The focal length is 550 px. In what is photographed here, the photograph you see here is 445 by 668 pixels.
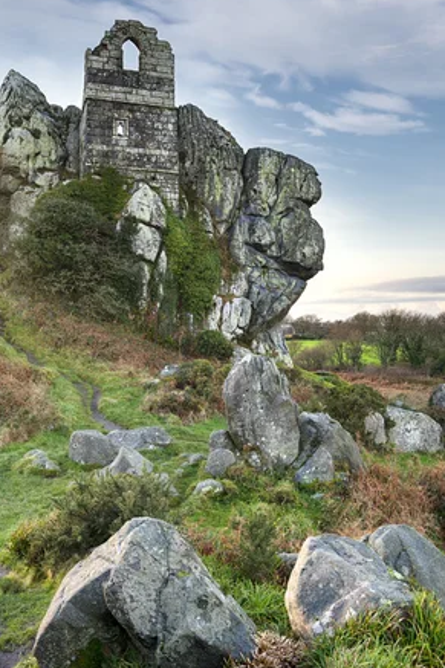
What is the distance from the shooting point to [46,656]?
5.89 m

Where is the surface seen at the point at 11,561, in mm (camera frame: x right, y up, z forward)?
(-3492, -3765, 8897)

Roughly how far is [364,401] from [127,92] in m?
28.4

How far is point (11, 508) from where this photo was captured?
1191 cm

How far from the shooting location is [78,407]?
66.3 ft

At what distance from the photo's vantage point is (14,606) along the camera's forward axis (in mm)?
7724

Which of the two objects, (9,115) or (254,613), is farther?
(9,115)

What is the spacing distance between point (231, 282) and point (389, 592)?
35928mm

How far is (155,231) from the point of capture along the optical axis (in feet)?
121

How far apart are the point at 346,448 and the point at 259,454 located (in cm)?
260

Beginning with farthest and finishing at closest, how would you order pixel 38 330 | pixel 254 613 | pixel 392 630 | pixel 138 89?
pixel 138 89, pixel 38 330, pixel 254 613, pixel 392 630

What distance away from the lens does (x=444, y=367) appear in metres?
49.9

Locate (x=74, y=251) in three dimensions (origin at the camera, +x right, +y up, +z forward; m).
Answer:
(-8.87, 4.94, 32.38)

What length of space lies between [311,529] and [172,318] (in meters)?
26.3

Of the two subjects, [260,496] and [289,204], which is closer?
[260,496]

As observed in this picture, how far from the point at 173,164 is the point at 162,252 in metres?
7.05

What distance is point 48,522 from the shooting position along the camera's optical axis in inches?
353

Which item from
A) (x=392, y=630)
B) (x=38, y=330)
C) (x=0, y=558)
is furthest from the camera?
(x=38, y=330)

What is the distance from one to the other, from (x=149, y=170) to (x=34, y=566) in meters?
33.8

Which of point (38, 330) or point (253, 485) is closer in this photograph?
point (253, 485)

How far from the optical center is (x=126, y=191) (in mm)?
37292

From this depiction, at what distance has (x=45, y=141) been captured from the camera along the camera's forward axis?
133ft

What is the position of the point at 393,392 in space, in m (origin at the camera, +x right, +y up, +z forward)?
(11.73, -3.98, 37.81)
